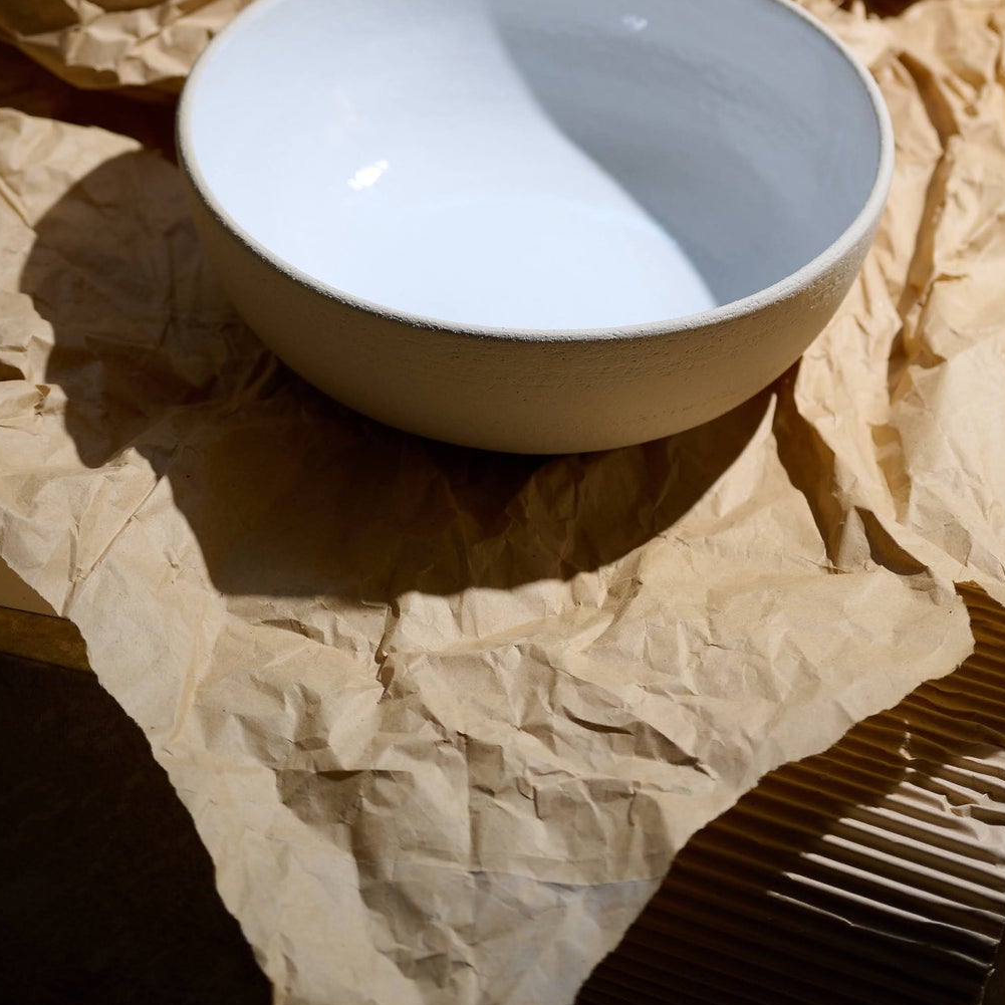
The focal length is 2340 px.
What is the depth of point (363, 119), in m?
0.740
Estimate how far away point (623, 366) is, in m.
0.588
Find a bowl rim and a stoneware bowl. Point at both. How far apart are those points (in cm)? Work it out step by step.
Bowl rim: at (547, 336), depth ≈ 57.6 cm
Stoneware bowl: at (534, 182), depth ≈ 75.0 cm
Gap across the image ≈ 3.9 cm
Depth gap = 75.0 - 57.6 = 17.4 cm
Total distance = sqrt(gap across the image^2 + depth gap^2) = sqrt(3.9^2 + 17.4^2) = 17.8 cm
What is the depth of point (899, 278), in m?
0.724
